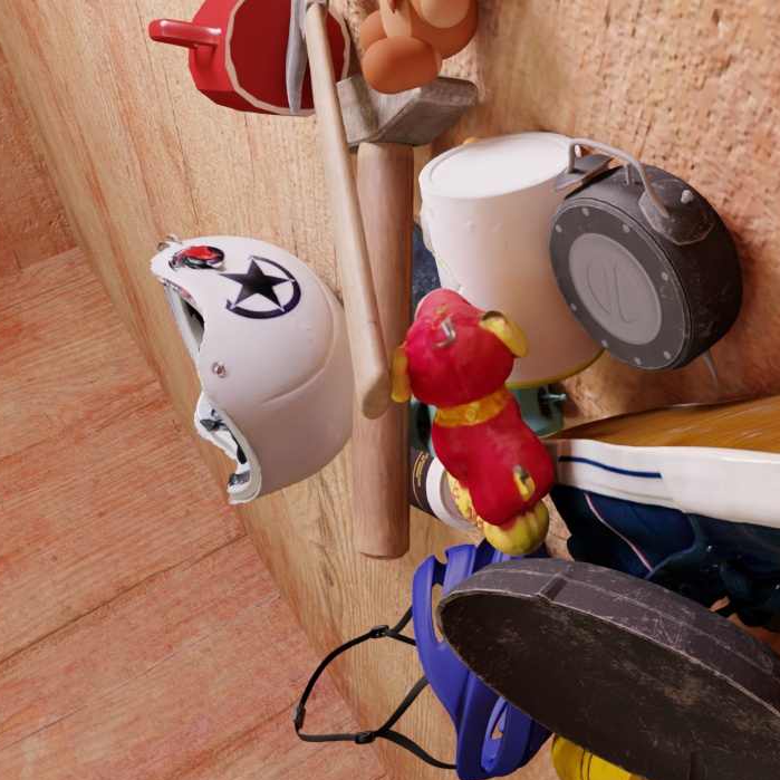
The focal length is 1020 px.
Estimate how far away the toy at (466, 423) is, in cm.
49.1
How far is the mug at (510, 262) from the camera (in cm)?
52.1
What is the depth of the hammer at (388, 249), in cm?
62.7
